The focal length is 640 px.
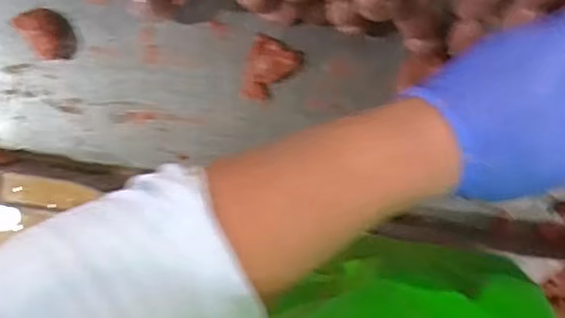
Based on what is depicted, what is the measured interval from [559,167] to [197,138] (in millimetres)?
413

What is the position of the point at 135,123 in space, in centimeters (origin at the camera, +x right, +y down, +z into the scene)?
(-15.0, -3.6, 64.9)

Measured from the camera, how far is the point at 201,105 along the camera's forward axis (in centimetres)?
64.6

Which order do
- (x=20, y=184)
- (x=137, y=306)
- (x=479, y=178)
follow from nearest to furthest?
(x=137, y=306) → (x=479, y=178) → (x=20, y=184)

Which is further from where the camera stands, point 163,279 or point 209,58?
point 209,58

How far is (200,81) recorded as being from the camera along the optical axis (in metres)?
0.646

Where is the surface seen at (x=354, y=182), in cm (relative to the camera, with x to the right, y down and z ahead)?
(3.2, 1.0, 28.5)

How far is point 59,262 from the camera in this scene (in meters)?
0.249

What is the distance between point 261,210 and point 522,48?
0.476 feet

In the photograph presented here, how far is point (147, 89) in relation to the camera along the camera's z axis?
25.65 inches

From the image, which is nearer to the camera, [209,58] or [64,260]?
[64,260]

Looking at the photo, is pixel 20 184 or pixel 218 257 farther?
pixel 20 184

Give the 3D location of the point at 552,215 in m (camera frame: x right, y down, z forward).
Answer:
(0.252, 0.053, 0.605)

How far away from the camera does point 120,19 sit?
0.657 metres

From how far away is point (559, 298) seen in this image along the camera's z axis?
3.177 feet

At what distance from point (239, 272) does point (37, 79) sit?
0.476 meters

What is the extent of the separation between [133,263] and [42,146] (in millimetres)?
440

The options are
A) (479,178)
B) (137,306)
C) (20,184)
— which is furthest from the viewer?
(20,184)

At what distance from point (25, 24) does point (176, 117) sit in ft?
0.581

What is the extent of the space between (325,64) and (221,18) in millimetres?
115

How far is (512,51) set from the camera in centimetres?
30.0

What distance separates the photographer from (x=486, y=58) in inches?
11.99

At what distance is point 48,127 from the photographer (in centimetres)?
64.9
